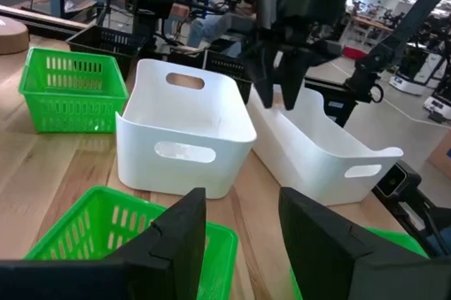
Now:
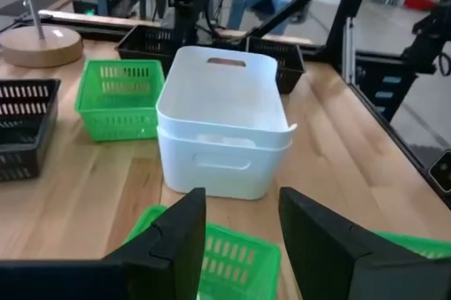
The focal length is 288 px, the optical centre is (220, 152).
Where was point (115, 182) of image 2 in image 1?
[53, 172]
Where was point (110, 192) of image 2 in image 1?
[46, 182]
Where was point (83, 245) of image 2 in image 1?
[5, 237]
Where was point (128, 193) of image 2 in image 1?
[67, 184]
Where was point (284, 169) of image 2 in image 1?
[239, 170]
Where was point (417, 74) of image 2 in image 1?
[357, 102]
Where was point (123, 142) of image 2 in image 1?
[67, 134]
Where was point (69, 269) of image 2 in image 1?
on the gripper
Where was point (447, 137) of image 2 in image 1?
hidden
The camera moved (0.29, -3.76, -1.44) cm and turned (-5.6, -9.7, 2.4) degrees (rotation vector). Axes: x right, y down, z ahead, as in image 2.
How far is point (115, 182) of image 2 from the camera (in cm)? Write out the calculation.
Same point in image 1: (53, 172)
Lens distortion: small
Corrected for the turn = (53, 172) rotated by (5.6, 9.7, -2.4) degrees = (114, 149)
Shift in y = 149 - 182 = -33 px
Pixels from centre = 149 - 152 = -3 px
Depth = (focal length * move down - pixels from centre * move ahead) / shift = (288 * (-3.76) - (-3) * (-1.44)) / (-33) = (-1082.88 - 4.32) / (-33) = -1087.2 / (-33) = 32.9 cm
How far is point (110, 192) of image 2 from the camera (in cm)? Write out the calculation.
Same point in image 1: (46, 182)
Lens distortion: small
Corrected for the turn = (46, 182) rotated by (5.6, 9.7, -2.4) degrees = (108, 158)
Shift in y = 158 - 192 = -34 px
Pixels from centre = 158 - 152 = 6 px
Depth = (focal length * move down - pixels from centre * move ahead) / shift = (288 * (-3.76) - 6 * (-1.44)) / (-34) = (-1082.88 - (-8.64)) / (-34) = -1074.24 / (-34) = 31.6 cm
